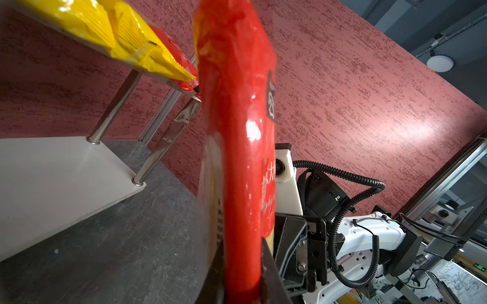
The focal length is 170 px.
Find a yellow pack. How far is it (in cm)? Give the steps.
Pixel: (141, 50)
Edge pixels: (122, 60), (154, 32)
Span in the image = √((154 - 122)² + (60 - 32)²) = 43 px
True span ≈ 3.1 cm
Depth = focal length × true span / span in the image = 170 × 3.1 / 43 = 12.3 cm
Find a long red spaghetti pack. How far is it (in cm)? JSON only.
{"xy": [236, 56], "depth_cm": 5.8}
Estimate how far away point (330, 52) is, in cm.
67.8
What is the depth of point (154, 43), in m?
0.132
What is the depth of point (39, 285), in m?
0.255
